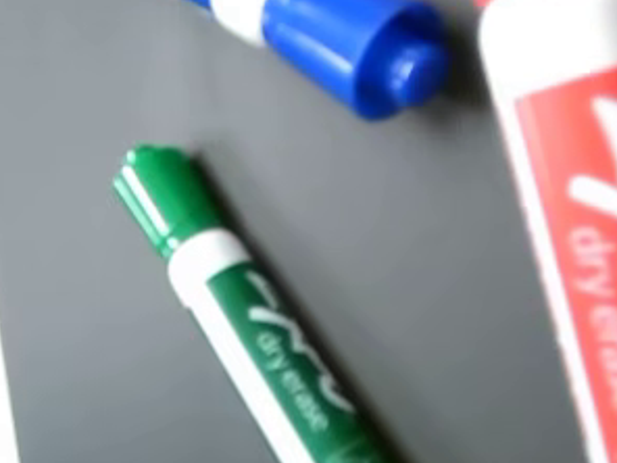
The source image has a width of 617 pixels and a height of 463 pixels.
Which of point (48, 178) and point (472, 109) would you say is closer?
point (472, 109)

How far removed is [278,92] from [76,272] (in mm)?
128

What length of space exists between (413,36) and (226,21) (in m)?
0.036

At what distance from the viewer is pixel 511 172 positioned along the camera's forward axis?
10.4cm

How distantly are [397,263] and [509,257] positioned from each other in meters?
0.023

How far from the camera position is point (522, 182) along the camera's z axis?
84mm

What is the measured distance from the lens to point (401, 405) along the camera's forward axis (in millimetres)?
133

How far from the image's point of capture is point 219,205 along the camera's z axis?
0.163m

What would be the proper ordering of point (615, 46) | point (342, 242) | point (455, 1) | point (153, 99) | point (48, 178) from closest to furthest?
point (615, 46) → point (455, 1) → point (342, 242) → point (153, 99) → point (48, 178)

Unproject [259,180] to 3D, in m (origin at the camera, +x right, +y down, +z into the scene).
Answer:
(-0.010, -0.011, 0.149)

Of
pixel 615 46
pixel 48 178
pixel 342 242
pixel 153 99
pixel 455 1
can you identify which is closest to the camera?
pixel 615 46

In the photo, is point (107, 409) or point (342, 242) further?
point (107, 409)

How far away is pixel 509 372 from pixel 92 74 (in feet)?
0.446

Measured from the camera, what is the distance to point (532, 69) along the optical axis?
0.257ft

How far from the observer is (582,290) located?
81 mm

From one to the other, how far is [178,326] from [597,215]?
13.2cm

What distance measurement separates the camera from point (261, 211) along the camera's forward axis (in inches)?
5.96

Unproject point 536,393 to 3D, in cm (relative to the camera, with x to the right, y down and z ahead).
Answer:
(3.3, 2.3, 11.0)

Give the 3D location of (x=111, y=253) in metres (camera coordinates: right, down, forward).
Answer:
(-0.059, 0.007, 0.212)

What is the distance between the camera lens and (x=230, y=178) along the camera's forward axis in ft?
0.515

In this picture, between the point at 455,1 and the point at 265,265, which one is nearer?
the point at 455,1

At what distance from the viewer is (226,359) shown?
0.149 meters
